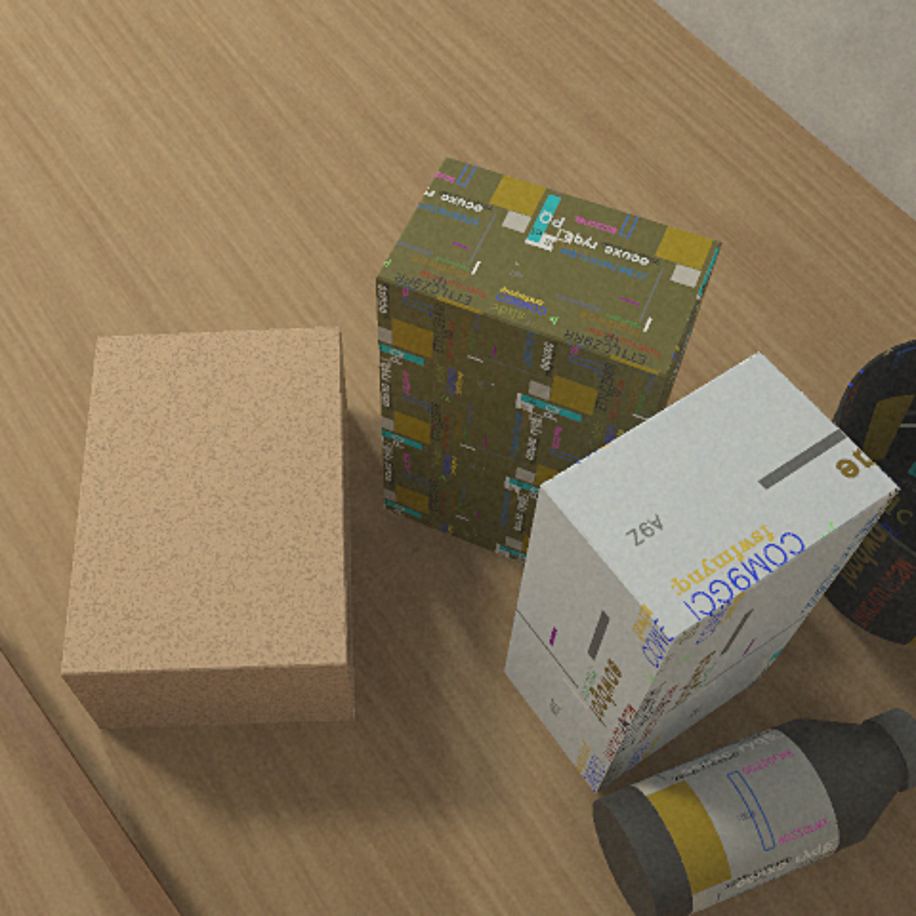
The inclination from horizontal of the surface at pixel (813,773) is 1°.
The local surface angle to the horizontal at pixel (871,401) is 83°.
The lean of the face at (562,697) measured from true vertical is 0°.
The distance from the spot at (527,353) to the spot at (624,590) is 97 millimetres.
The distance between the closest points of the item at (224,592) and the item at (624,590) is 67 millimetres.
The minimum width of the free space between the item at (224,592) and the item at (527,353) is 17 millimetres.
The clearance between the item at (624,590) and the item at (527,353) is 7 millimetres.
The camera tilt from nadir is 30°.
